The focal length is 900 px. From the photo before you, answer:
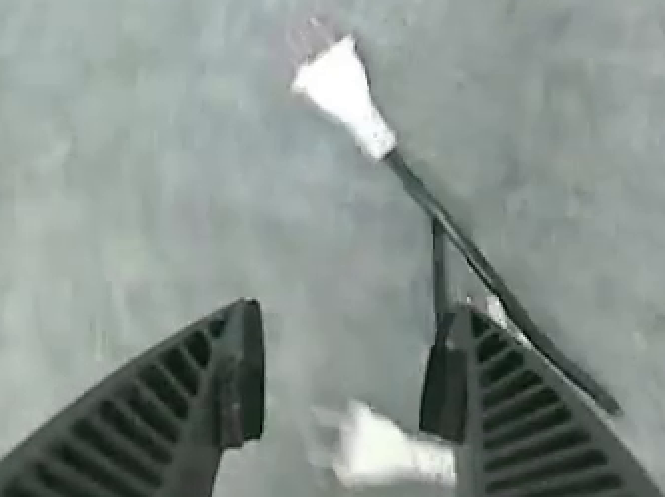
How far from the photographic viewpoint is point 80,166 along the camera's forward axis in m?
0.293

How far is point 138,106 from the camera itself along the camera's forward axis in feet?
0.977

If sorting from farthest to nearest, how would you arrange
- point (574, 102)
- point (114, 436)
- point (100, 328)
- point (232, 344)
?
1. point (574, 102)
2. point (100, 328)
3. point (232, 344)
4. point (114, 436)

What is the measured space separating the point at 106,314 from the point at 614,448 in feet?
0.702

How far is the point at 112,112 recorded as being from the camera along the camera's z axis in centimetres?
29.6

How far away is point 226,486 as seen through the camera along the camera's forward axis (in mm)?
297

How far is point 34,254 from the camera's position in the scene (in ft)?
0.944

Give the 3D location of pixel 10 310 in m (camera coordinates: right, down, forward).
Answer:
(-0.101, 0.019, 0.285)

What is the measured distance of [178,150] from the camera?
299mm

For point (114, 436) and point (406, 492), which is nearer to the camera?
point (114, 436)

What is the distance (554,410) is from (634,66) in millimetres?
253

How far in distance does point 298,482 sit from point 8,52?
0.557 feet

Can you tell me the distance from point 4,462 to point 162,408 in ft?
0.069

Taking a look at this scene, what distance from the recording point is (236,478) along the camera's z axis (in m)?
0.298

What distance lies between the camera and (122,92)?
0.297 metres

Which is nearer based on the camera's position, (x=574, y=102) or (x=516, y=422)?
(x=516, y=422)

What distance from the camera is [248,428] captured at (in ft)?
0.432

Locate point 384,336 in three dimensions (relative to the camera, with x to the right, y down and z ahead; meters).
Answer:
(0.018, 0.030, 0.310)

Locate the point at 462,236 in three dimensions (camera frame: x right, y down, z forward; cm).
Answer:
(4.6, -0.4, 31.6)

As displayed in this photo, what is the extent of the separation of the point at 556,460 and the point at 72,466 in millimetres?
54

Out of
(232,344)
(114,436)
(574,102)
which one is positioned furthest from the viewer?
(574,102)

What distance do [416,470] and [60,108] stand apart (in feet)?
0.555

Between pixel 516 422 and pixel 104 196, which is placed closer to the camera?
pixel 516 422
